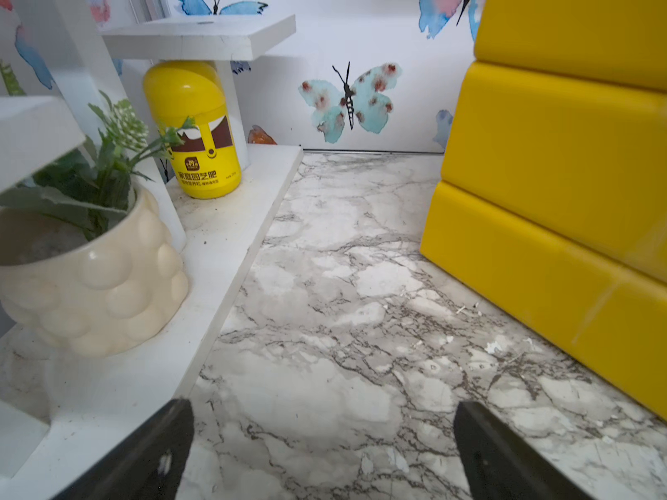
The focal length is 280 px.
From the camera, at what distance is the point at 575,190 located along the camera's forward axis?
0.514 feet

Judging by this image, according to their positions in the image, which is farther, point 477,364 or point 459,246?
point 459,246

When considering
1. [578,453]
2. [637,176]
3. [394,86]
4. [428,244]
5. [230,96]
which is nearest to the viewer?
[637,176]

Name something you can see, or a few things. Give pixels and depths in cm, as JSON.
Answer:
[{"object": "cream bobbled plant pot", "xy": [83, 277], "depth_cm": 14.9}, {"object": "yellow bottle", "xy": [193, 129], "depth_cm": 27.5}]

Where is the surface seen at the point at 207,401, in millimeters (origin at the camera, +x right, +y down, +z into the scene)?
(-82, 93, 177)

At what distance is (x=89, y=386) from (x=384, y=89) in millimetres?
465

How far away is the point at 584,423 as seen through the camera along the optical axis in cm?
17.3

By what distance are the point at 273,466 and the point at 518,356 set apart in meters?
0.177

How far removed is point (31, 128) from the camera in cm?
9.4

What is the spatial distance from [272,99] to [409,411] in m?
0.451

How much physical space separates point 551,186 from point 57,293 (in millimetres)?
279

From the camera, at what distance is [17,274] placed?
0.434ft

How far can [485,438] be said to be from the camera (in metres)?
0.079

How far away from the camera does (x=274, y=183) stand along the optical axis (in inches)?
13.75

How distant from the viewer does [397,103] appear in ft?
1.444

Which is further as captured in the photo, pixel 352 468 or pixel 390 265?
pixel 390 265

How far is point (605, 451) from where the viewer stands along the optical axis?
0.163 meters

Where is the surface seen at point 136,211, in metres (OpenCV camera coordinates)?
(-0.120, -0.022, 0.166)
